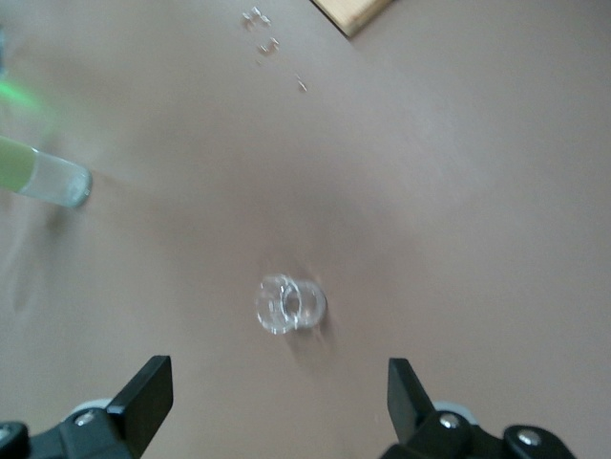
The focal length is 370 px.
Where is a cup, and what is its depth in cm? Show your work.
Pixel: (289, 303)
Opposite edges: (291, 276), (291, 331)
Span in the image = 331 - 276 = 55 px
Real span ≈ 5.5 cm
Distance from the camera = focal length * real span / span in the image = 370 * 5.5 / 55 = 37.0 cm
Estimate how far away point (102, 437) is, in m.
0.094
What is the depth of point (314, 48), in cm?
44.3
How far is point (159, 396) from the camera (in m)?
0.137
